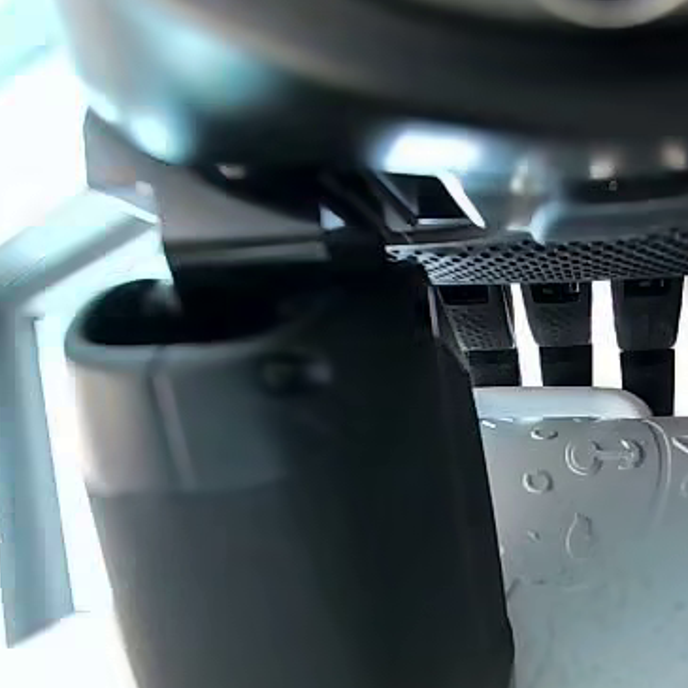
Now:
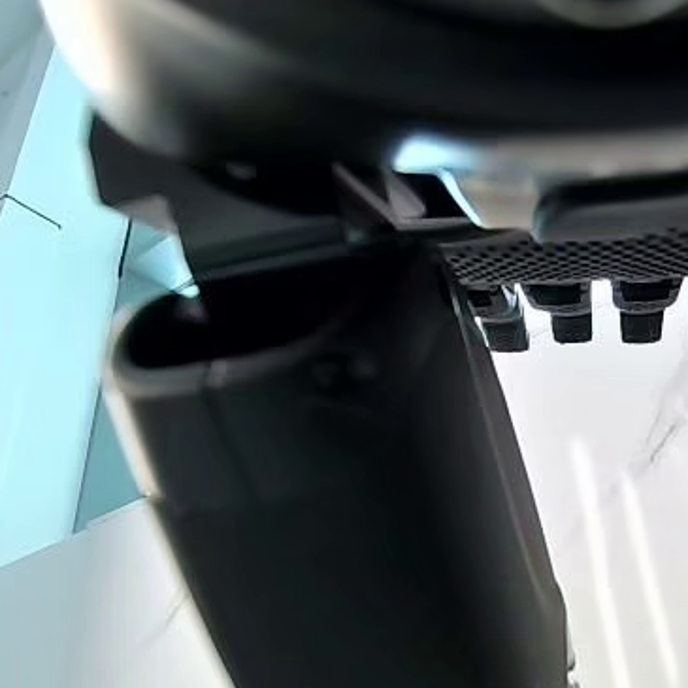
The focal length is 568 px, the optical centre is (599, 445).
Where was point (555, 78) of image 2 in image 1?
on the gripper
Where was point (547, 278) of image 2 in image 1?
on the gripper
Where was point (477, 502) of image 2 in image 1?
on the gripper
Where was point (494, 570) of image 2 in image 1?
on the gripper
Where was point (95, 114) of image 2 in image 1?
on the gripper
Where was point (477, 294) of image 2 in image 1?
on the gripper
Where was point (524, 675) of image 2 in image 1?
on the gripper
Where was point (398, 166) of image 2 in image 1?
on the gripper
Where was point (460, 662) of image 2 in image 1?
on the gripper
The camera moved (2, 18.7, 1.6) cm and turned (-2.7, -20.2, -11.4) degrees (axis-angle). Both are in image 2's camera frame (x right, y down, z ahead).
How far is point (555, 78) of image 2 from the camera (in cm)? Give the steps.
In image 1: it moves with the camera, so can't triangulate
Depth by eye: about 4.5 cm
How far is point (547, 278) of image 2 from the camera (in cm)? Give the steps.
In image 1: it moves with the camera, so can't triangulate
Depth by eye: about 9.5 cm
